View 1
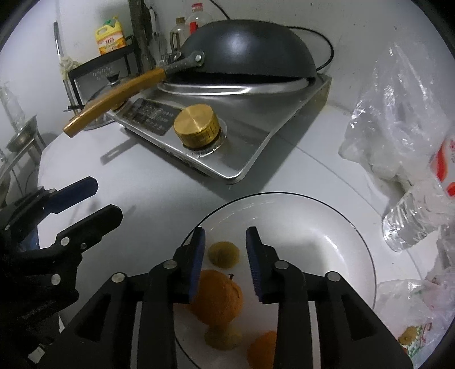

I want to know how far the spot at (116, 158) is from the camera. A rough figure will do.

Roughly 0.27 meters.

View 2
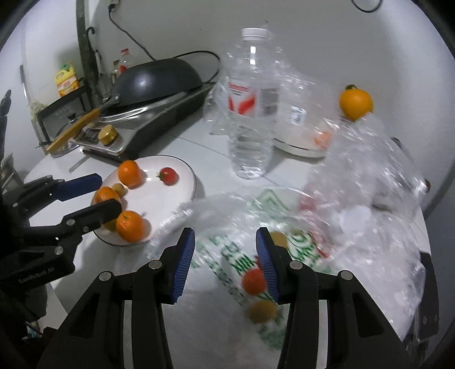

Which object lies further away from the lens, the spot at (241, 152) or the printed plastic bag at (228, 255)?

The spot at (241, 152) sits farther back.

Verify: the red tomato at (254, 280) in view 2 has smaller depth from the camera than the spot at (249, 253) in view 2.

Yep

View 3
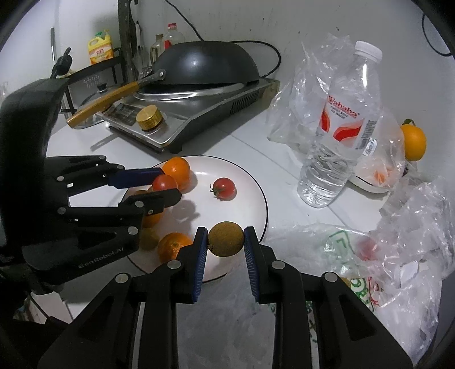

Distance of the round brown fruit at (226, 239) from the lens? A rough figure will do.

Approximately 0.11 meters.

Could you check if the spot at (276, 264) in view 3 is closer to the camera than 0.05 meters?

Nope

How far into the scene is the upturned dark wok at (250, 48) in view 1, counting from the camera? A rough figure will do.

Somewhere near 0.21 meters.

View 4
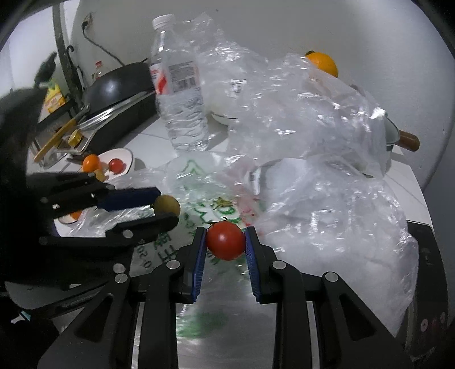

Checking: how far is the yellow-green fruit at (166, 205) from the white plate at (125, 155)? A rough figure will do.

I get 0.19 meters.

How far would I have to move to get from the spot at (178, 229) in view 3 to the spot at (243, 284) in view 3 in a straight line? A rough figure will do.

approx 0.10 meters

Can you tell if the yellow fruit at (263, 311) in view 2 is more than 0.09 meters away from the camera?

Yep

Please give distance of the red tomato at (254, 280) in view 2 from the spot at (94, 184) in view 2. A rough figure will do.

My estimate is 0.19 meters.

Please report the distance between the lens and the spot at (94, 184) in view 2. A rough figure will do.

Close to 0.15 meters.

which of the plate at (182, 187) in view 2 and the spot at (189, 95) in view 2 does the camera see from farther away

The spot at (189, 95) in view 2 sits farther back.

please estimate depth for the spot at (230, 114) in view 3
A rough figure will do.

It's 0.40 meters away.

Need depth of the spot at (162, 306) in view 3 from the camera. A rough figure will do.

It's 0.05 meters away.

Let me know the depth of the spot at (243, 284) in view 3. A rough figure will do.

I'd estimate 0.16 meters.

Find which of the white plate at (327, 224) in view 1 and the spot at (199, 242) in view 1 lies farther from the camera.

The white plate at (327, 224) in view 1 is the more distant one.

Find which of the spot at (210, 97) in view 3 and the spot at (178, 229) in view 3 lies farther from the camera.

The spot at (210, 97) in view 3 is further away.

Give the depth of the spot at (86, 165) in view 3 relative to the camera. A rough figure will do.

The depth is 0.13 meters.

